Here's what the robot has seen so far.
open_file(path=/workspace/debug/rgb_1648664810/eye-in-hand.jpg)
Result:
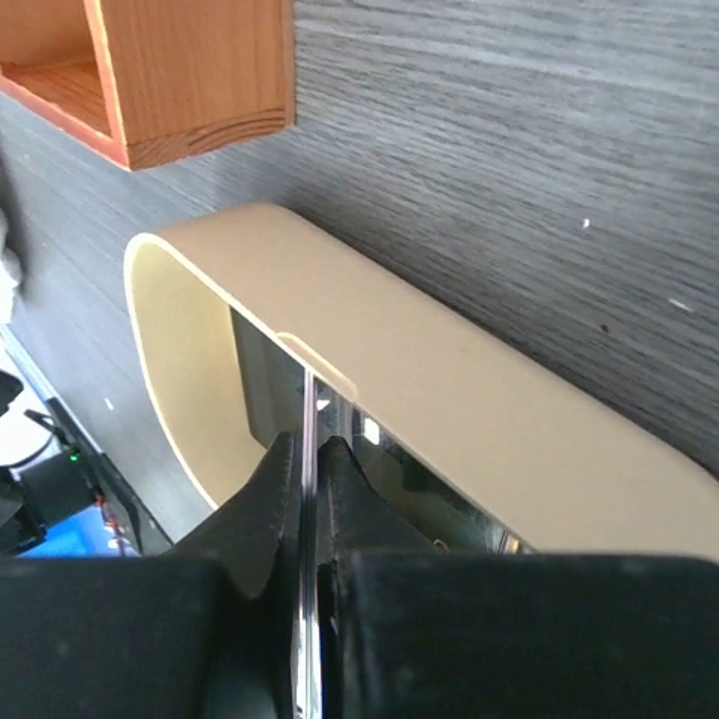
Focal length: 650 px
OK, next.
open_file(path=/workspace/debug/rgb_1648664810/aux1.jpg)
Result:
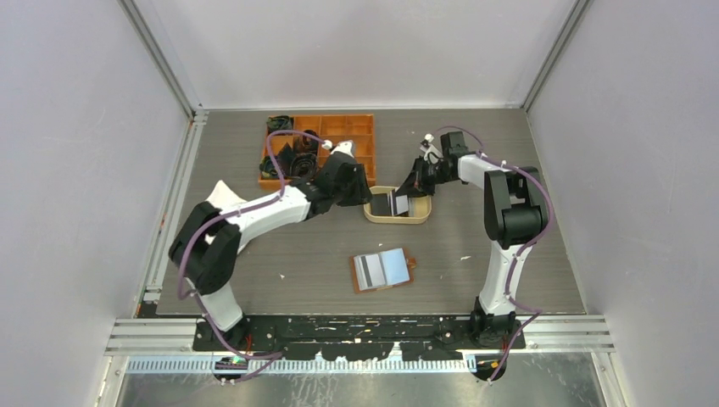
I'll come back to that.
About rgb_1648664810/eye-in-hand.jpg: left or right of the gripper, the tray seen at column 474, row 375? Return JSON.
{"estimate": "right"}
